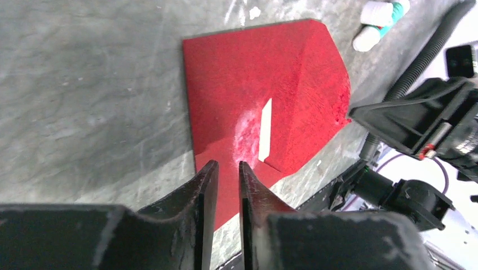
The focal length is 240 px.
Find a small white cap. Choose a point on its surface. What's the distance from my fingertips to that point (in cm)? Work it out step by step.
Where the fingertips would meet: at (228, 165), depth ≈ 14.9 cm
Small white cap: at (367, 39), depth ≈ 23.6 cm
Forward = object depth - fingertip depth = 23.6 - 14.9 = 8.7 cm
Right of the fingertips ≈ 13.3 cm
Down from the fingertips ≈ -11.3 cm
Distance = √(forward² + right² + down²) = √(8.7² + 13.3² + (-11.3)²) = 19.5 cm
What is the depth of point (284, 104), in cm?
21.2
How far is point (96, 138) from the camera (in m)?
0.115
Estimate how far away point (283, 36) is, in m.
0.169
